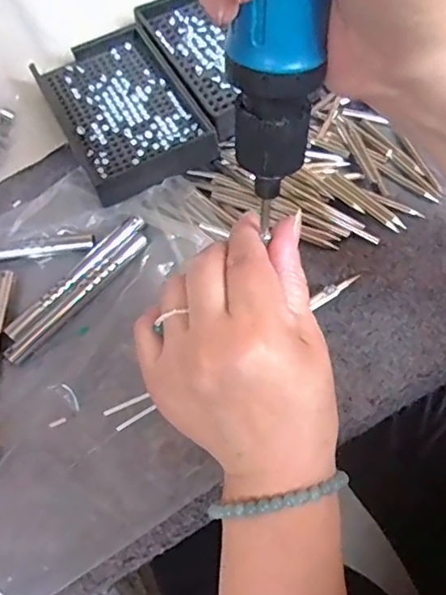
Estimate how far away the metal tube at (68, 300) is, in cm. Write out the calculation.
Endpoints: (6, 358), (146, 235)
Actual size ≈ 11.8 cm
Apparent size = √((146 − 6)² + (358 − 235)²) = 186 px
Focal length ≈ 540 px
Depth = focal length × actual size / apparent size = 540 × 11.8 / 186 = 34.3 cm
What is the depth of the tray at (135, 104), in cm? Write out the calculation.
Endpoints: (91, 40), (163, 180)
Actual size ≈ 11.4 cm
Apparent size = √((163 − 91)² + (180 − 40)²) = 157 px
Depth = focal length × actual size / apparent size = 540 × 11.4 / 157 = 39.2 cm
